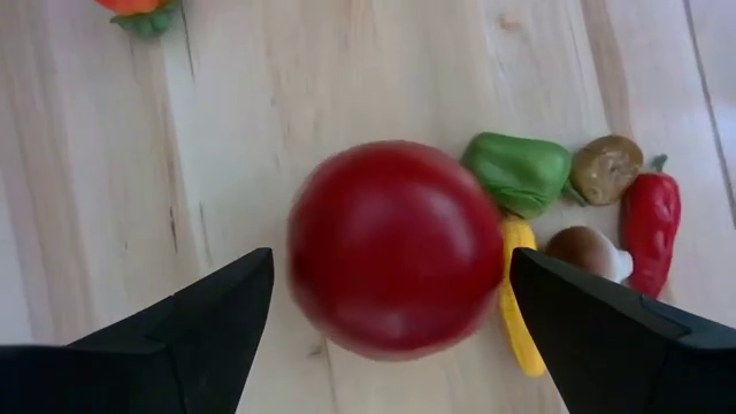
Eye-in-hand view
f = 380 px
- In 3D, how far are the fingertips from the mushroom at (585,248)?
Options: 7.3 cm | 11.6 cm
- 7.3 cm
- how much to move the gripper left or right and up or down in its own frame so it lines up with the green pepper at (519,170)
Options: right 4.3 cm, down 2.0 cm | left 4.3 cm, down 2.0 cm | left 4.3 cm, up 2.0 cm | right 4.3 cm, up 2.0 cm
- right 4.3 cm, up 2.0 cm
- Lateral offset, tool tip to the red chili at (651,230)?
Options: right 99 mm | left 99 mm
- right 99 mm
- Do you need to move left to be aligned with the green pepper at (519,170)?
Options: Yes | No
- No
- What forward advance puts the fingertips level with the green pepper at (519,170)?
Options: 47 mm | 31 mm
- 31 mm
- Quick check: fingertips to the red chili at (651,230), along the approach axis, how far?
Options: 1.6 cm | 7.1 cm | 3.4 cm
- 3.4 cm
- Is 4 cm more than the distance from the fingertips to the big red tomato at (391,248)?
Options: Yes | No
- Yes
